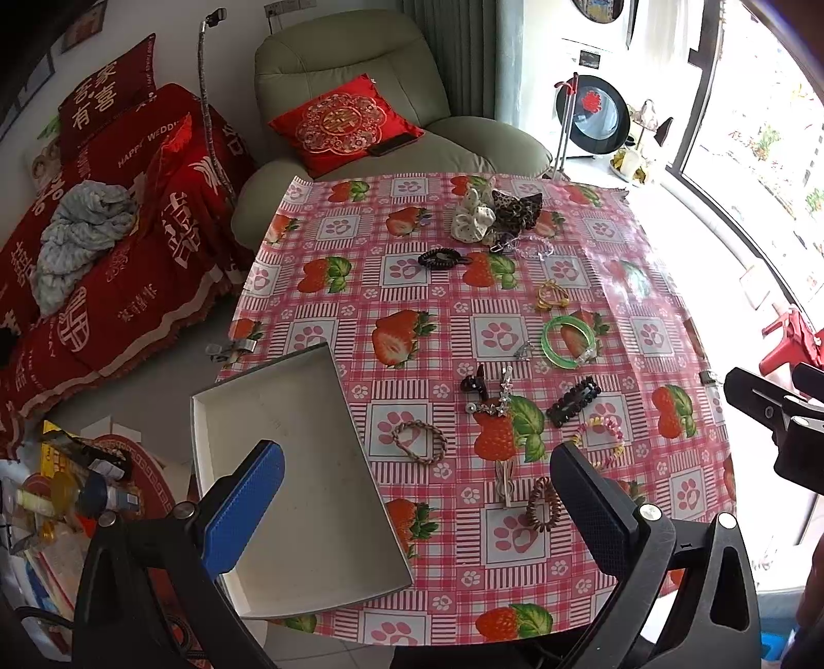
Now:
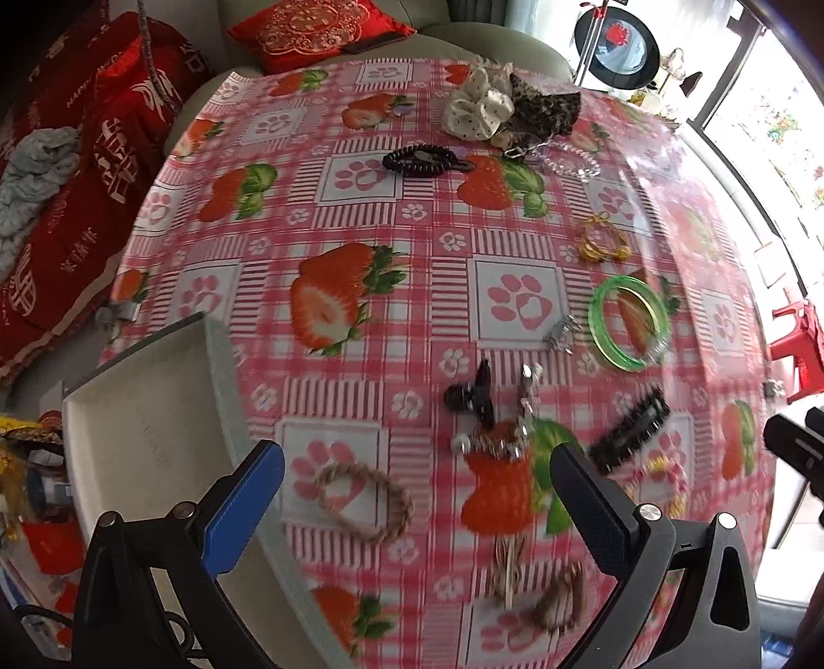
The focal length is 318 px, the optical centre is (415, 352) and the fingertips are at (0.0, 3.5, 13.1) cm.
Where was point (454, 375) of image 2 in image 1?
[465, 375]
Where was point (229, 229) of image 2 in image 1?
[324, 299]
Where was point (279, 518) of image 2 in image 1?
[368, 458]
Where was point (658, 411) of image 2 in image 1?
[592, 391]
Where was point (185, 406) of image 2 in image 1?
[306, 399]
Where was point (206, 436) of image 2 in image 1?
[321, 414]
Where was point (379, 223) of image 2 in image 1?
[420, 298]
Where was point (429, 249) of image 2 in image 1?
[448, 312]
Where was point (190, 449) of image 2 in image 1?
[309, 423]
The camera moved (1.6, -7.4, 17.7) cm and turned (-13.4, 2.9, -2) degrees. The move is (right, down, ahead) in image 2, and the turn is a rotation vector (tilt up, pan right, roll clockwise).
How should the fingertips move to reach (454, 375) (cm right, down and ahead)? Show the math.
Match in image 1: (465, 375)
Lens distortion: small
Corrected for the turn = (465, 375) rotated by (13.4, -2.9, 2) degrees = (449, 302)
Disparity in y = 302 - 375 = -73 px
Pixels from centre = 302 - 352 = -50 px
Depth = (focal length * move down - pixels from centre * move ahead) / disparity = (318 * (-7.4) - (-50) * 17.7) / (-73) = (-2353.2 - (-885)) / (-73) = -1468.2 / (-73) = 20.1 cm
Right of the camera = (x - centre x) * depth / focal length = (454 - 415) * 20.1 / 318 = 2.5 cm
Down from the camera = (y - centre y) * depth / focal length = (375 - 352) * 20.1 / 318 = 1.5 cm
From the fingertips = (right, down, depth) - fingertips = (2.5, 1.5, 20.1) - (0.0, 3.5, 13.1) = (2.5, -2.0, 7.0) cm
Is that point where the fingertips would close? no
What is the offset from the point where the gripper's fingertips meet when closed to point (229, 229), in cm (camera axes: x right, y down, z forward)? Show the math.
Match in image 1: (324, 299)
Lens distortion: too large to triangulate
Depth ≈ 23.5 cm
Right of the camera ≈ -16.7 cm
Down from the camera ≈ -11.0 cm
From the fingertips = (right, down, depth) - fingertips = (-16.7, -11.0, 23.5) - (0.0, 3.5, 13.1) = (-16.7, -14.5, 10.4) cm
Is that point where the fingertips would close? no
